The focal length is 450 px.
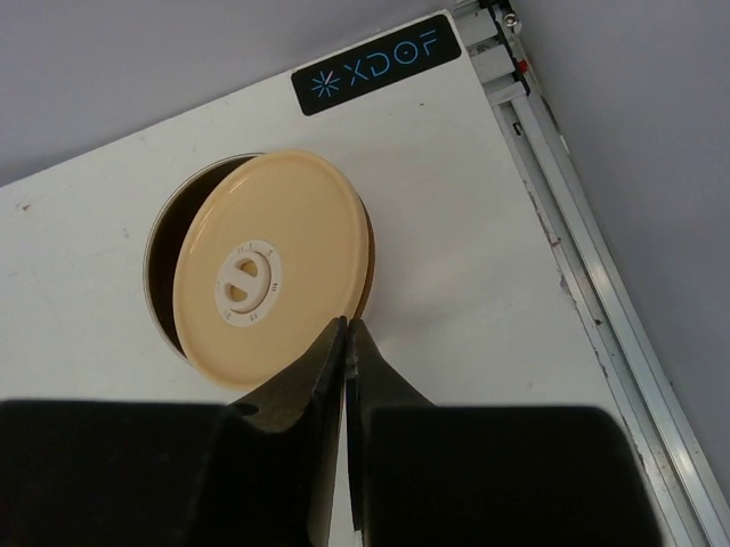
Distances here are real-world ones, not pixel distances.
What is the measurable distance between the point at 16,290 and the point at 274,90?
227 mm

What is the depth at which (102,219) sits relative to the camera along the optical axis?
1.005ft

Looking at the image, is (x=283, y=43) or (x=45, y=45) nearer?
(x=45, y=45)

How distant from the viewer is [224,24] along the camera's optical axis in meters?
0.26

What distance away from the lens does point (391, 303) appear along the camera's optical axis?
0.904 ft

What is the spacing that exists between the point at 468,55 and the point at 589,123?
0.09 meters

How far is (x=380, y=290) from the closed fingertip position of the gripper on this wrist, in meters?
0.13

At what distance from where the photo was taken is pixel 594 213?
278 mm

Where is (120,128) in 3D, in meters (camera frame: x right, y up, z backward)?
(-0.172, 0.107, -0.310)

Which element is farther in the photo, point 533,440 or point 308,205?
point 308,205

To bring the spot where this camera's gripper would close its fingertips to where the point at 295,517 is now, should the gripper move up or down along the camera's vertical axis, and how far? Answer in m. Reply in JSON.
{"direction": "down", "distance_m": 0.017}

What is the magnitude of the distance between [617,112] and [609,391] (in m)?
0.15

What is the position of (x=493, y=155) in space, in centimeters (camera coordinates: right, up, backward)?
(8.0, 7.8, -27.9)

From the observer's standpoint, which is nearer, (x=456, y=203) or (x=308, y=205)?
(x=308, y=205)

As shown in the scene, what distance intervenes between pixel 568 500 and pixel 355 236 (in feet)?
0.51

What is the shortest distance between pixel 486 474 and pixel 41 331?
35.6cm

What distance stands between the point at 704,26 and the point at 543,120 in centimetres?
12.6

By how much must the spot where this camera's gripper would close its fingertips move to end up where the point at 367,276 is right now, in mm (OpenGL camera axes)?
(7, 18, -32)

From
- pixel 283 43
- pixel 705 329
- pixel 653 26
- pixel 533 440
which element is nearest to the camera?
pixel 533 440

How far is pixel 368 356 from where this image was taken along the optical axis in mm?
107

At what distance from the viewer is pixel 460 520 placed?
29mm

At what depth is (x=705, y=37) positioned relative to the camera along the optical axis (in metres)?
0.17

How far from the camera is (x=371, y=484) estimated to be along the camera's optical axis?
0.099ft

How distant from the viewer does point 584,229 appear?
276 millimetres

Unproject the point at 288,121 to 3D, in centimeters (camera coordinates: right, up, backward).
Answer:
(-5.2, 10.7, -29.8)

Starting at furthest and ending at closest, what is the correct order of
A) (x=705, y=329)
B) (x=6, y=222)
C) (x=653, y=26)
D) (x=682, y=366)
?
(x=6, y=222) > (x=682, y=366) > (x=705, y=329) > (x=653, y=26)

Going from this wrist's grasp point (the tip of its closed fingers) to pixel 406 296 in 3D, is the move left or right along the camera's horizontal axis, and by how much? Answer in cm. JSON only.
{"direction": "right", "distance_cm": 3.2}
